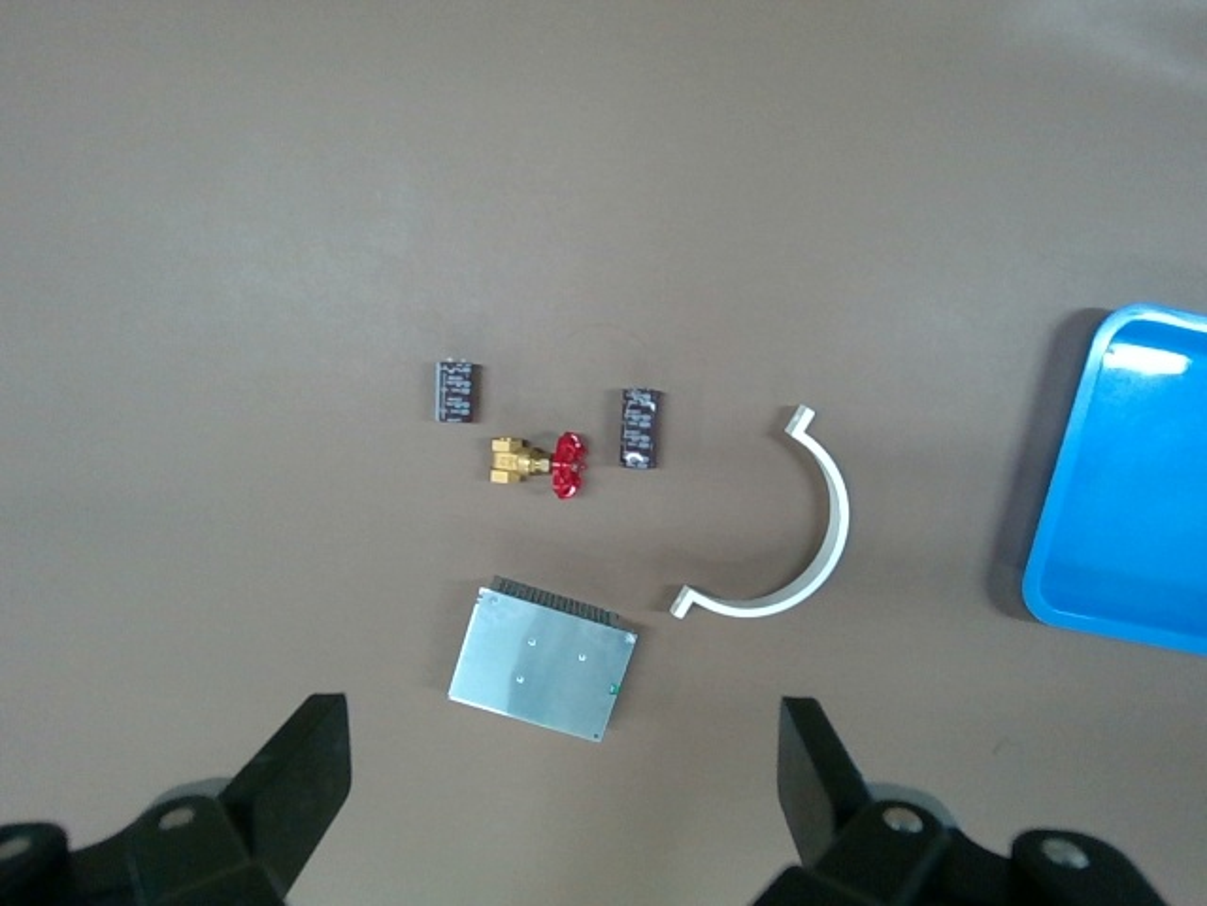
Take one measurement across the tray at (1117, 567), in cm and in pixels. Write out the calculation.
Actual span: about 26.1 cm
Edge pixels: (1114, 314), (1114, 637)
Apparent span = 637 - 314 = 323 px
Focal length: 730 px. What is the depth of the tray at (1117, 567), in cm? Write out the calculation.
Depth = focal length * actual span / apparent span = 730 * 26.1 / 323 = 59.0 cm
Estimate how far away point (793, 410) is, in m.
0.596
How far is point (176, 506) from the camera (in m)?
0.598
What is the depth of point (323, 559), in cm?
60.7
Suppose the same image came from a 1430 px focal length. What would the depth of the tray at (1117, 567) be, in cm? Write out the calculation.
Depth = focal length * actual span / apparent span = 1430 * 26.1 / 323 = 115.6 cm
